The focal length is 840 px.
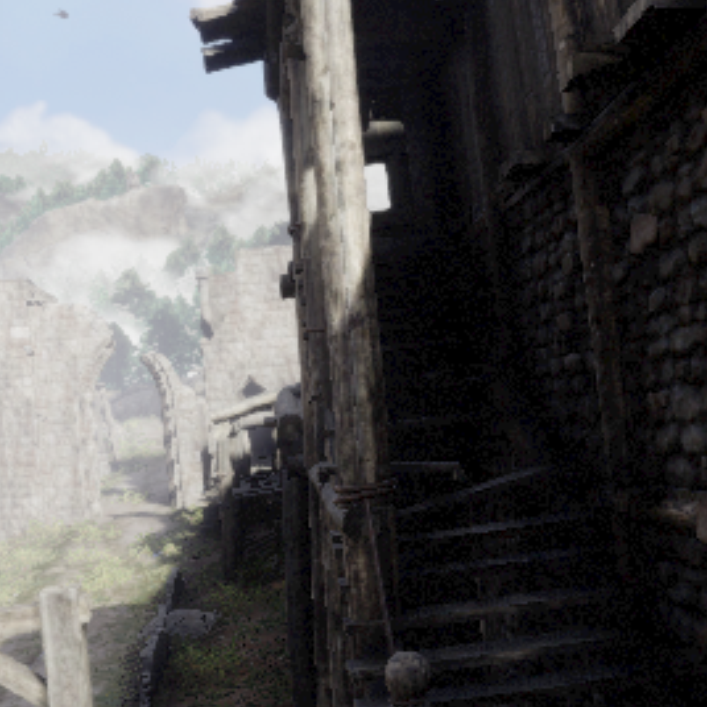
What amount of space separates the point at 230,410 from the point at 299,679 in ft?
41.6

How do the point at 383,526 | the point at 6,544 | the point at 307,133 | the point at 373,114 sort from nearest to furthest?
the point at 383,526, the point at 307,133, the point at 373,114, the point at 6,544

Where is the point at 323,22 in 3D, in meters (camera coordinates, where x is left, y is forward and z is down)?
(0.25, 6.93, -2.75)

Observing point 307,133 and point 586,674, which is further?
point 307,133

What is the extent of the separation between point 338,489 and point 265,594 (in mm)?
17509

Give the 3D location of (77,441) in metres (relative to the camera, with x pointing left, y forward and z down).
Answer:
(11.70, 35.94, 3.69)

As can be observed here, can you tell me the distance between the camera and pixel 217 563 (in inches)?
1084

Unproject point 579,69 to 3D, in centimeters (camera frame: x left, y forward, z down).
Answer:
(-148, 548, -186)

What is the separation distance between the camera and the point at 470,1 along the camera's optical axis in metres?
9.55

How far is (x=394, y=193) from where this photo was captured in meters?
13.8

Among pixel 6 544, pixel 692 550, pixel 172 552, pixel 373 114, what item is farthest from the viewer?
pixel 6 544

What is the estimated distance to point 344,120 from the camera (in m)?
6.87

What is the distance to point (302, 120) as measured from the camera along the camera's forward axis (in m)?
9.18

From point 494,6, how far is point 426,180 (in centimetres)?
301

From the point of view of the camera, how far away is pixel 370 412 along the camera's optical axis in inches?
260

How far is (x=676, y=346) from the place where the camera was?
5.75m

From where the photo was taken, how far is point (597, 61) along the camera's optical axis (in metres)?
5.43

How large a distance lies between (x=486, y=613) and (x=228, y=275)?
37.9 m

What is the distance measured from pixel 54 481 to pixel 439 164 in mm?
29087

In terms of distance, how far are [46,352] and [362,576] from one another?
32.7 metres

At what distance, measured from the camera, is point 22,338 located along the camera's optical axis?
118ft

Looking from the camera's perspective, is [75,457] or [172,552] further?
[75,457]
